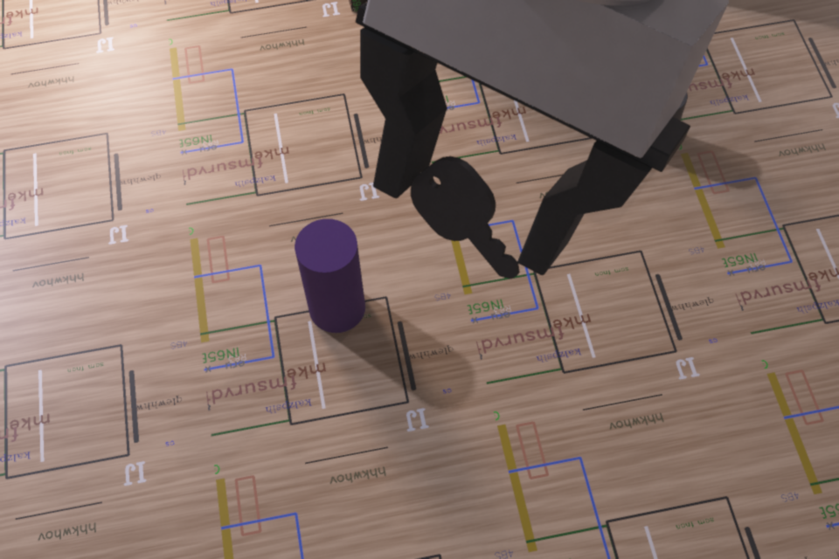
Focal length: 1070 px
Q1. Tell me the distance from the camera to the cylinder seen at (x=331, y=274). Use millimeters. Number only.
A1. 626

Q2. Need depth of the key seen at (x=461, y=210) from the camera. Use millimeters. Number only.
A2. 343

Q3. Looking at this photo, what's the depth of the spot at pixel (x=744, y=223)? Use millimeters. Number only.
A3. 727

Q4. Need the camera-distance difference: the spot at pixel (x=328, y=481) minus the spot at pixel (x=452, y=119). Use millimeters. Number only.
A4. -132

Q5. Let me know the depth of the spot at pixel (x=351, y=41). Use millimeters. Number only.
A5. 813

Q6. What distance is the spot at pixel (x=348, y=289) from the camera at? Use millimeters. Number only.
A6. 649

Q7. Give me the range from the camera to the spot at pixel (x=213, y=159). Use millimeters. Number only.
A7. 761

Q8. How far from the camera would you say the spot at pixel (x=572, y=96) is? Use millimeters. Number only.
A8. 286

